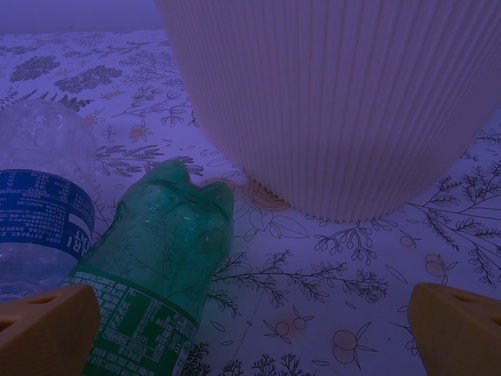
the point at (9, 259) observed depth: 13 cm
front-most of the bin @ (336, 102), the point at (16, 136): the bin @ (336, 102)
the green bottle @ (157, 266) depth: 12 cm
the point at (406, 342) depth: 15 cm
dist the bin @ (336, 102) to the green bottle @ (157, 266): 10 cm
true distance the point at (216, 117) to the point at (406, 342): 16 cm
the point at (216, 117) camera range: 20 cm
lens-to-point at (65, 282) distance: 12 cm
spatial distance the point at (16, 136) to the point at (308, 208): 18 cm
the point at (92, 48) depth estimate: 40 cm
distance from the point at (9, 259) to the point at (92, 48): 35 cm
